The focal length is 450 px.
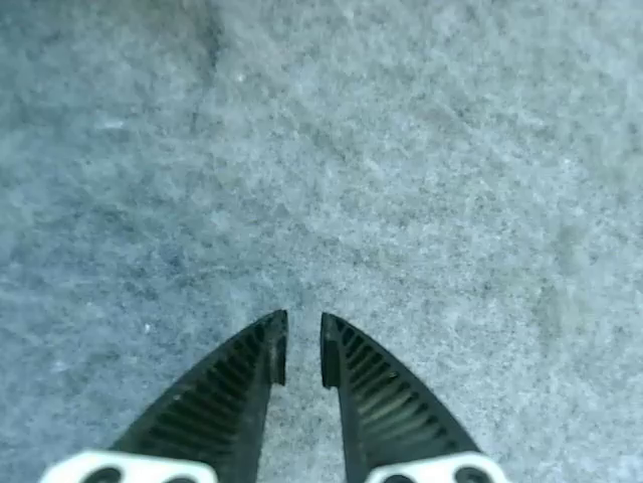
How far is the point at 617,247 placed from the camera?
151 millimetres

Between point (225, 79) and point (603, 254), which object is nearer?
point (225, 79)

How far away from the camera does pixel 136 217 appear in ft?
0.399

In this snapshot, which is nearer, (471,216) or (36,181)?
(36,181)

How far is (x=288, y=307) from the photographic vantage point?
0.421 ft

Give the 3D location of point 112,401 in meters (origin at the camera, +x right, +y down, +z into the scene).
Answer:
(-0.058, 0.041, 0.118)

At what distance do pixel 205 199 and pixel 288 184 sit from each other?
2.4 centimetres

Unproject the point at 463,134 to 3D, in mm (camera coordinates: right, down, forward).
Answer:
(41, -34, 142)

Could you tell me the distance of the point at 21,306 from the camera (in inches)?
4.53

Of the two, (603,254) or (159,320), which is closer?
(159,320)

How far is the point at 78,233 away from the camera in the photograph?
11.9cm

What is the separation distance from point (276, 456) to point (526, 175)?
0.113 metres

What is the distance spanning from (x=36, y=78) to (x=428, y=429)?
12.8 centimetres

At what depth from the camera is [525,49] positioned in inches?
5.83

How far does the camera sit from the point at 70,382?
116mm

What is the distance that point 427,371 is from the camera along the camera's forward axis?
136 millimetres

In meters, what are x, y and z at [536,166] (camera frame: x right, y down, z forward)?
(0.065, -0.024, 0.146)

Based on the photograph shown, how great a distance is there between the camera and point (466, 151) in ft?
0.465

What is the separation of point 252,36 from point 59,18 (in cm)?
5.1

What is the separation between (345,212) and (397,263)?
0.86 inches

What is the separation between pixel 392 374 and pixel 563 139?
0.101m
